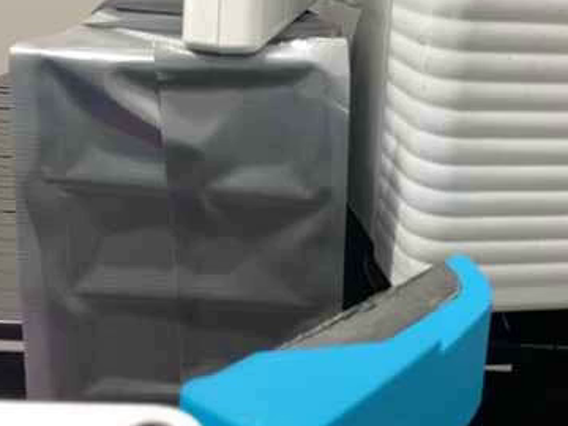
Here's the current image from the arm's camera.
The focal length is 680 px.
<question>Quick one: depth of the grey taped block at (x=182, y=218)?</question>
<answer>The depth is 0.215 m.</answer>
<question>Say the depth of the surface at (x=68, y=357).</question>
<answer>It's 0.242 m away.</answer>
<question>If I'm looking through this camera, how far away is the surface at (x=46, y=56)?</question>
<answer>Depth: 0.201 m.</answer>
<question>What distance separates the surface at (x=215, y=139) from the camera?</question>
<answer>Estimated at 0.202 m.</answer>
